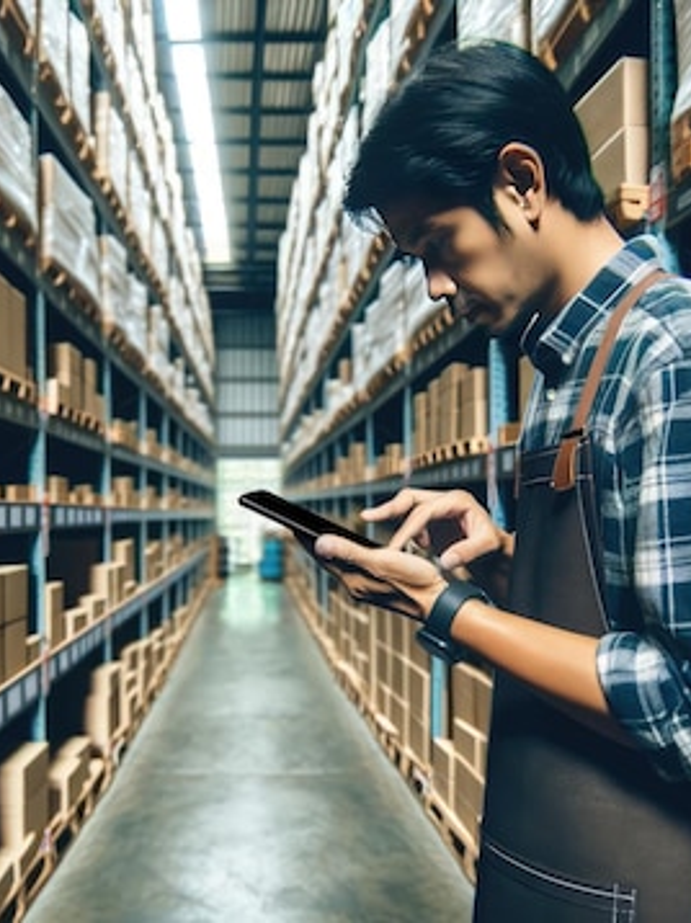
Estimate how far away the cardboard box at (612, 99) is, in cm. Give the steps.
Edges: (645, 59), (594, 152)
Real size ~ 31.0 cm
Size in the image = sqrt((645 - 594)**2 + (152 - 59)**2) = 106 px
Focal length ~ 910 px
Distance = focal length * real size / size in the image = 910 * 31.0 / 106 = 266.1 cm
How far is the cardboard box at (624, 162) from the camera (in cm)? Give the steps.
Edges: (617, 131), (616, 195)
Real size ~ 18.4 cm
Size in the image = sqrt((617 - 616)**2 + (195 - 131)**2) = 64 px
Distance = focal length * real size / size in the image = 910 * 18.4 / 64 = 261.6 cm
